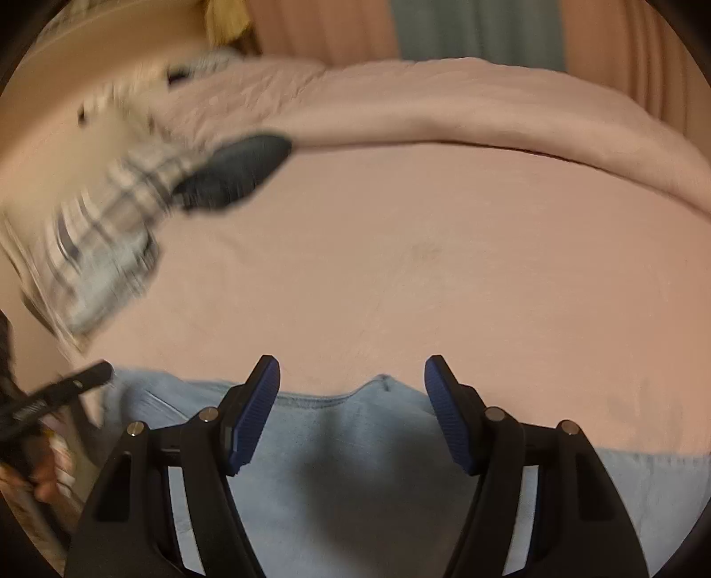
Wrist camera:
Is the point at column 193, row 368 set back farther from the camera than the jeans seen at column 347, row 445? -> Yes
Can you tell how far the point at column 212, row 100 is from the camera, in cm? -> 67.5 centimeters
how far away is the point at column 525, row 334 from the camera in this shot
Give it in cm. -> 18.8 centimeters
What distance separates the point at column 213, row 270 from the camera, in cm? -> 34.4 centimeters
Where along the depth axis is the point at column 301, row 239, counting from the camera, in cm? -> 33.5 centimeters
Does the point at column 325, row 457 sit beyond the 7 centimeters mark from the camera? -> Yes
